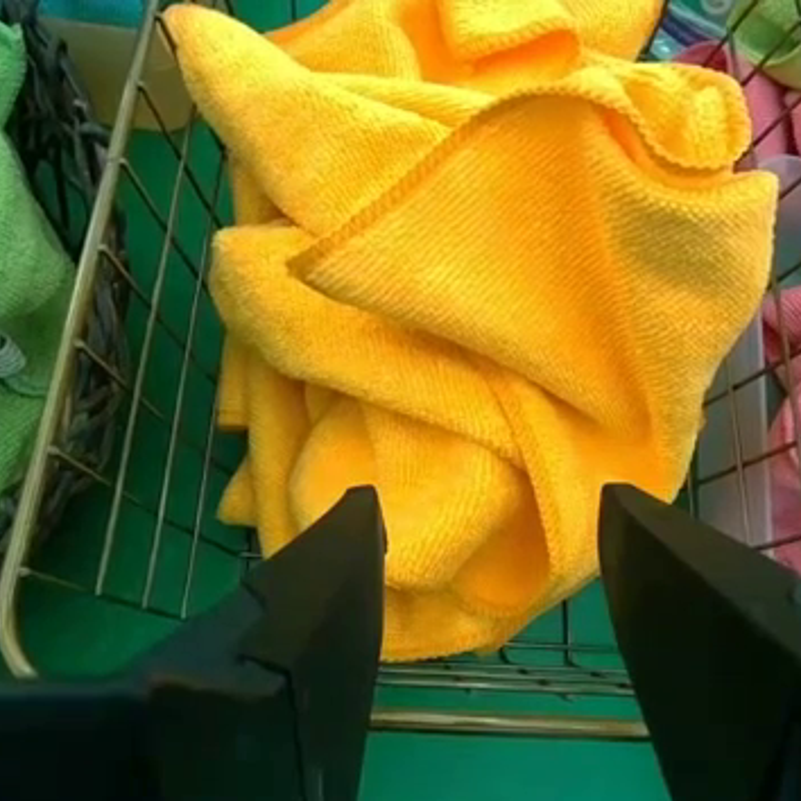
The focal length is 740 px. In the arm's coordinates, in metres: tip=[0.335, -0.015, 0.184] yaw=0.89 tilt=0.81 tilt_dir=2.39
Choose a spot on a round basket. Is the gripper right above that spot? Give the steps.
Round basket: at (59, 136)
Going straight down, the gripper lands at: (417, 648)
Gap right in the image ≈ -0.127 m
Gap up in the image ≈ 0.161 m
Image right, in the arm's axes = (cos(yaw), sin(yaw)) = (cos(0.89), sin(0.89)) = (0.629, 0.777)
Image up, in the arm's axes = (-sin(yaw), cos(yaw)) = (-0.777, 0.629)
Move = gap right × image right + gap up × image up = -0.127 × (0.629, 0.777) + 0.161 × (-0.777, 0.629) = (-0.205, 0.003) m
New position = tip + move = (0.335, -0.015) + (-0.205, 0.003) = (0.130, -0.012) m
Length of the move = √((-0.205)² + 0.003²) = 0.205 m
Lined up (within 0.02 m)? 0.205 ≥ 0.02, so no
